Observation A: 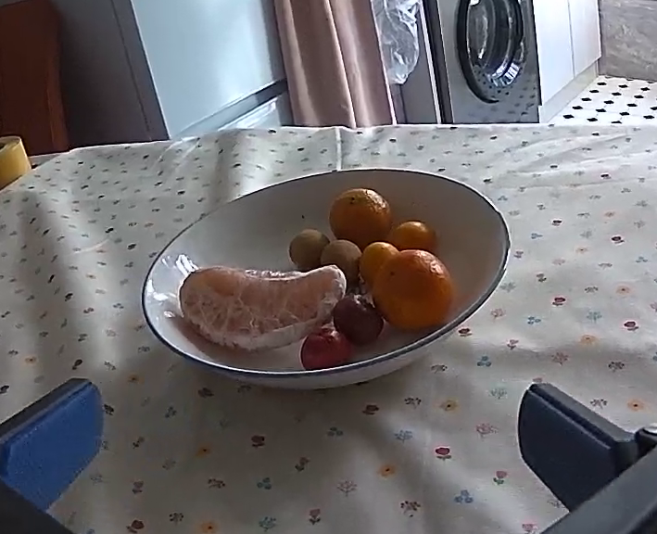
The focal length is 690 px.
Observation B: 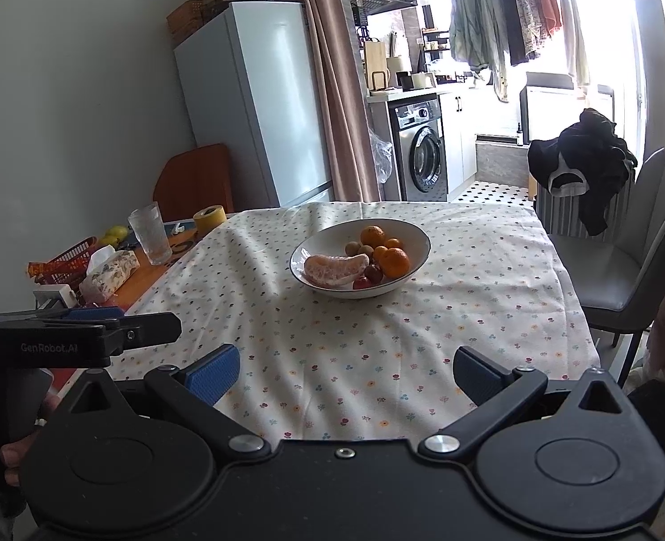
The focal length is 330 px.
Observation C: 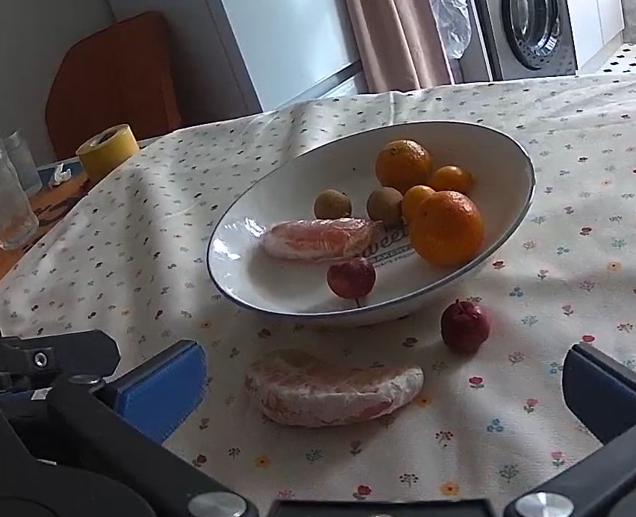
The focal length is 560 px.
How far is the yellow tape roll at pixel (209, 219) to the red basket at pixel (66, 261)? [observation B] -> 41.0 centimeters
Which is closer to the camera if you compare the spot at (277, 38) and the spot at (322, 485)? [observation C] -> The spot at (322, 485)
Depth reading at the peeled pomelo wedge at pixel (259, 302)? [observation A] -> 36.3 centimeters
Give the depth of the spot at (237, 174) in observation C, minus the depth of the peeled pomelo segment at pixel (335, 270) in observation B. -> 7.4 centimeters
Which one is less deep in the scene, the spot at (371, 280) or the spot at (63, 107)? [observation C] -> The spot at (371, 280)
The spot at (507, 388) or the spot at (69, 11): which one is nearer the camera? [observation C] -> The spot at (507, 388)
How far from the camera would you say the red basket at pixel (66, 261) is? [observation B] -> 64.6 centimeters
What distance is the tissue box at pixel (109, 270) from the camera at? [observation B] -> 60.6 centimeters
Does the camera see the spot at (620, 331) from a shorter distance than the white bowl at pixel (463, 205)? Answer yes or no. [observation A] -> Yes
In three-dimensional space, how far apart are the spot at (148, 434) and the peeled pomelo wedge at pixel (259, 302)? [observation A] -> 9.0 centimeters
